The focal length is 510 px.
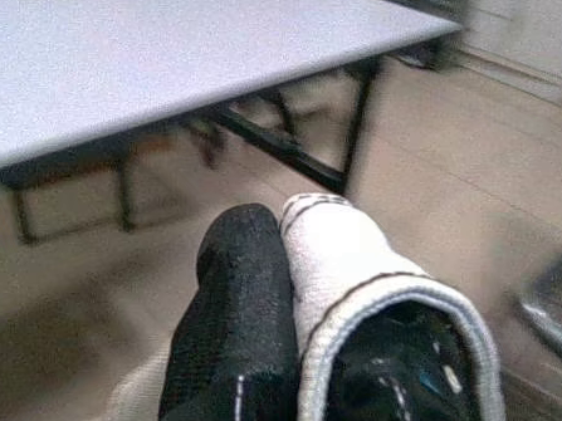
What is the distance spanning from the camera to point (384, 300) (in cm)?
6.3

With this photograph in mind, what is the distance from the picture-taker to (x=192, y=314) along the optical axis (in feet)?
0.237

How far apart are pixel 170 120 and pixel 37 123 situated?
0.289ft

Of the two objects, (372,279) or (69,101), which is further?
(69,101)

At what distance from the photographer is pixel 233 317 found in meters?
0.063

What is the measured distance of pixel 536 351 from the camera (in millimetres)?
628

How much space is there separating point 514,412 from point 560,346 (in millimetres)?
95

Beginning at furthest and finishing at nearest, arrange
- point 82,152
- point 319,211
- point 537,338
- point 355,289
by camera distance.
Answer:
point 537,338
point 82,152
point 319,211
point 355,289

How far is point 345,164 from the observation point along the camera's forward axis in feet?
2.435

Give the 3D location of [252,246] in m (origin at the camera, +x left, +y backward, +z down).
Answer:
(0.005, -0.079, 0.006)

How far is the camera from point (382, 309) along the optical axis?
64mm

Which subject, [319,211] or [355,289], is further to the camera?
[319,211]

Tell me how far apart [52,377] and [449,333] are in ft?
3.155

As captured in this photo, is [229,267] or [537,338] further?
[537,338]

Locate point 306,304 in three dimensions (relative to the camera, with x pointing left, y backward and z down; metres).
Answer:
(-0.003, -0.067, 0.012)

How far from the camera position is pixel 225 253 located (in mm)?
79

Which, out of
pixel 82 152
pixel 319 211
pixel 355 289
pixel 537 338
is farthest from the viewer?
pixel 537 338

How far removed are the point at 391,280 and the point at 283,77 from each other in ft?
1.238

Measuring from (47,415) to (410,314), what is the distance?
3.050 ft

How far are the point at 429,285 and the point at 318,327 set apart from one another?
0.015 metres

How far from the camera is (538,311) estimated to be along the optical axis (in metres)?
0.655

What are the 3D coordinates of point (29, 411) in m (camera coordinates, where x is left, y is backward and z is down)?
(0.418, -0.836, 0.335)

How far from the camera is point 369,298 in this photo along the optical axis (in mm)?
62
